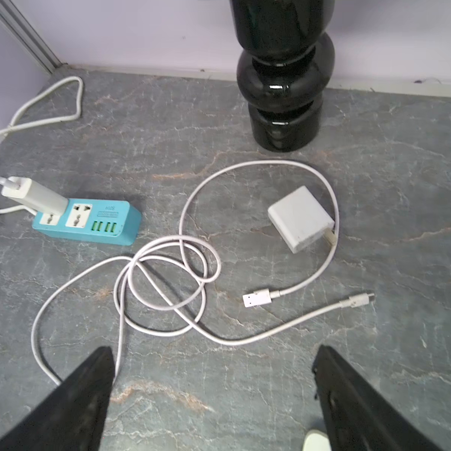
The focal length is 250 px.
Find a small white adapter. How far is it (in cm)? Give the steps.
Pixel: (301, 220)
Opposite edges: (285, 196), (315, 240)
Apparent size = √((315 - 285)² + (240 - 196)²) = 53 px
Actual size ≈ 5.3 cm
Distance = focal length × actual size / apparent size = 250 × 5.3 / 53 = 25.0 cm
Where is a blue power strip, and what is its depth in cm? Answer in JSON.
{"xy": [100, 221], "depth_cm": 33.3}
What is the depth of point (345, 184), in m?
0.29
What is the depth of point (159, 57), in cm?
49.2
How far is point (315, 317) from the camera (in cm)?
24.8
